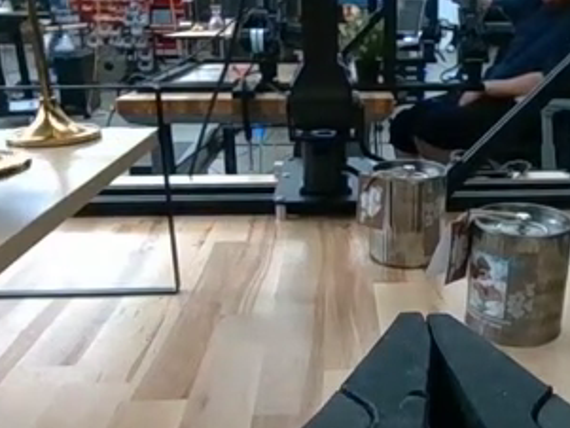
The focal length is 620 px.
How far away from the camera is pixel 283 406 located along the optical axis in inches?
15.93

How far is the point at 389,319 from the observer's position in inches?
19.81

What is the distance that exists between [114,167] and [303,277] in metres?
0.21

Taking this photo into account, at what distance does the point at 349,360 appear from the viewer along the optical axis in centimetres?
45.2

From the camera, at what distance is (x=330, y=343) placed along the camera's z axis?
1.549ft

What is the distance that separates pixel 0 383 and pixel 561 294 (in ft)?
1.38

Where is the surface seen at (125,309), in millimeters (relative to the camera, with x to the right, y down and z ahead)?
(-135, 83, 550)

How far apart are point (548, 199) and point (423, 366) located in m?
0.74

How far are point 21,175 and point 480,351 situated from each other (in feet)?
1.33

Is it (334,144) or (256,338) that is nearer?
(256,338)

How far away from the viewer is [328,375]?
434mm

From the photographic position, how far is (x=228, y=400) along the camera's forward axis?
41.5 centimetres

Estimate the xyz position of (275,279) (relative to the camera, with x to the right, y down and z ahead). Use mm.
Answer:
(-7, 62, 586)

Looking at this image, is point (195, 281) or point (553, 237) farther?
point (195, 281)

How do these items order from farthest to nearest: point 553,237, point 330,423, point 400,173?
1. point 400,173
2. point 553,237
3. point 330,423

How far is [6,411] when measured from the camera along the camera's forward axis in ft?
1.39

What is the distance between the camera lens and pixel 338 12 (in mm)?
663

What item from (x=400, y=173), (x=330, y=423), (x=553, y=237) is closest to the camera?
(x=330, y=423)

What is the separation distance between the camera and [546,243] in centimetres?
42.4

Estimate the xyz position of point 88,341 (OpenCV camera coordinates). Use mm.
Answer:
(-152, 101, 502)

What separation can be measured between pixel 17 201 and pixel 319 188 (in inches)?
16.42

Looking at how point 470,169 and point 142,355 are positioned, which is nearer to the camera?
point 142,355

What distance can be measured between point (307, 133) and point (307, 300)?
24.9 cm
